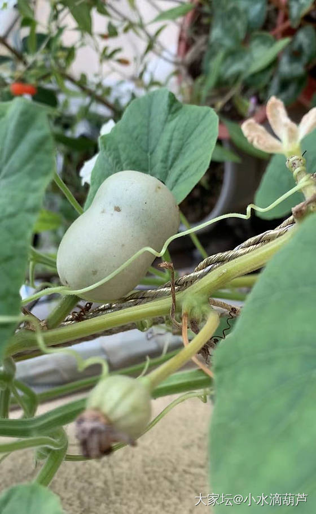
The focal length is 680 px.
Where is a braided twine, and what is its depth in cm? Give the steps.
Pixel: (182, 280)
Opposite edges: (64, 324), (294, 222)
Span in the image = sqrt((294 - 64)**2 + (324 - 222)**2) = 252 px
True span ~ 12.2 cm
Distance = focal length * true span / span in the image = 680 * 12.2 / 252 = 32.9 cm
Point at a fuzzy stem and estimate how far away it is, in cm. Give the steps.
Pixel: (154, 305)
Opposite edges: (5, 355), (292, 233)
Span in the image = sqrt((292 - 5)**2 + (355 - 233)**2) = 312 px
True span ~ 14.8 cm
Distance = focal length * true span / span in the image = 680 * 14.8 / 312 = 32.3 cm
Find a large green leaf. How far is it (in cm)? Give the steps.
Pixel: (159, 143)
Opposite edges: (97, 160), (216, 127)
Span in the image = sqrt((216 - 97)**2 + (160 - 127)**2) = 123 px
True span ~ 7.3 cm
Distance = focal length * true span / span in the image = 680 * 7.3 / 123 = 40.4 cm
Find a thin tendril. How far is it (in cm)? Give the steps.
Pixel: (164, 247)
Opposite edges: (22, 304), (311, 179)
Span in the image = sqrt((311 - 22)**2 + (304 - 179)**2) = 315 px
True span ~ 15.0 cm
Distance = focal length * true span / span in the image = 680 * 15.0 / 315 = 32.4 cm
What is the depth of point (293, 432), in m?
0.243
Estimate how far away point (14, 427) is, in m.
0.315
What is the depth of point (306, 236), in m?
0.257
